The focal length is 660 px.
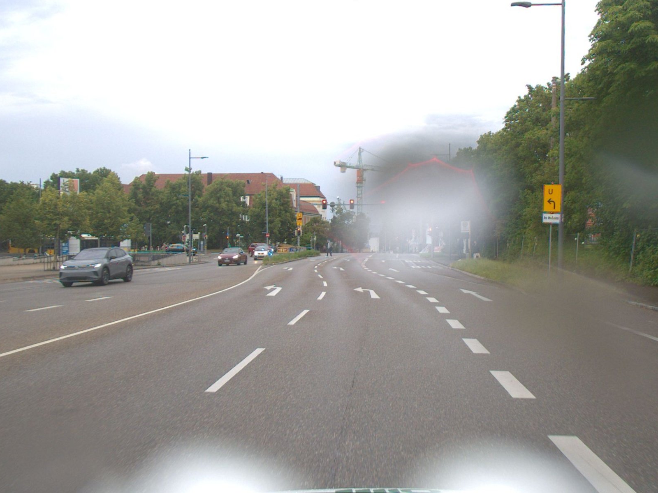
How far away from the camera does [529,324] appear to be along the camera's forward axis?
13.7 m

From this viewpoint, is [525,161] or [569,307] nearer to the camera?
[569,307]

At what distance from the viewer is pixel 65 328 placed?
12344 millimetres

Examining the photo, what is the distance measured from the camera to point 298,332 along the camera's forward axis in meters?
11.9

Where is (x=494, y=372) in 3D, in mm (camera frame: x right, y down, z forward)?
(2092, 1524, 8360)

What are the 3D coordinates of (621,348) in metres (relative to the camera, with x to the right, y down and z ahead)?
(4.72, 1.57, 10.57)

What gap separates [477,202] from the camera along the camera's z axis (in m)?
61.4

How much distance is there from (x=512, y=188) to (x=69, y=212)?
104 ft

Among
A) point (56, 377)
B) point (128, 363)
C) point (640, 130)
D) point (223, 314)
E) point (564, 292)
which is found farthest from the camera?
point (640, 130)

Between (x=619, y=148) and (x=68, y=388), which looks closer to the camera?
(x=68, y=388)

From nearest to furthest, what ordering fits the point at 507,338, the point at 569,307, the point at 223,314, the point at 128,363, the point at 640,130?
the point at 128,363 → the point at 507,338 → the point at 223,314 → the point at 569,307 → the point at 640,130

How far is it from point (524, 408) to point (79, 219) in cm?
3880

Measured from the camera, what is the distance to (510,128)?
163ft

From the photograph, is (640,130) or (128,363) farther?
(640,130)

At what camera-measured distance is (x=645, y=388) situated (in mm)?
7410

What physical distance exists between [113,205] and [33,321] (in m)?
35.4

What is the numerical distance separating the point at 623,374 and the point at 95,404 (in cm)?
631

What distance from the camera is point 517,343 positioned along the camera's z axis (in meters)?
11.0

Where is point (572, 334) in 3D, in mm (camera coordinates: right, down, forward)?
(4577, 1577, 12323)

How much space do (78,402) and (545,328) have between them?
30.8ft

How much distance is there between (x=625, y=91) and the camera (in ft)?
81.6

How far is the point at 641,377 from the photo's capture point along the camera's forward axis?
8195mm

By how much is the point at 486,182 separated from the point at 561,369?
47.3 meters
